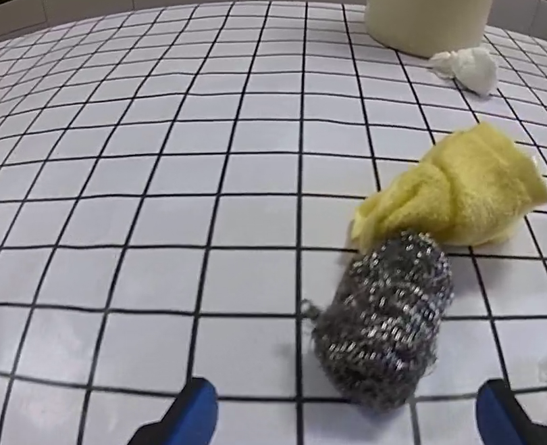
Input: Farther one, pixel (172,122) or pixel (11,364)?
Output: pixel (172,122)
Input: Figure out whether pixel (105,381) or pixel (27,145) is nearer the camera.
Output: pixel (105,381)
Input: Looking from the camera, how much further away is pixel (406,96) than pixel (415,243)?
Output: 155 mm
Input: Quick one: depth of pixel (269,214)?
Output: 223 mm
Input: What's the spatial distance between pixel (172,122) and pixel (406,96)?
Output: 185 mm
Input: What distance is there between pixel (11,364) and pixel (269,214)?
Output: 157 mm
